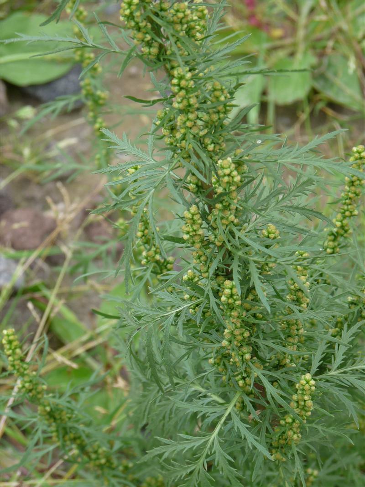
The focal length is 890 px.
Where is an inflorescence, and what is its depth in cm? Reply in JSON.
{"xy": [290, 421], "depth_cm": 35.9}
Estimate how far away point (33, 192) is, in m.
0.66
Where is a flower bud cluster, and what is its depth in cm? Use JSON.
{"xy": [235, 339], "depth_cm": 35.3}
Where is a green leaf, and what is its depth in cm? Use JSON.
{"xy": [291, 80], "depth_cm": 68.6}
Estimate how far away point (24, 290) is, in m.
0.58
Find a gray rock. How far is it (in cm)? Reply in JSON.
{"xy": [57, 87], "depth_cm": 72.0}
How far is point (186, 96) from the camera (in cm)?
33.1
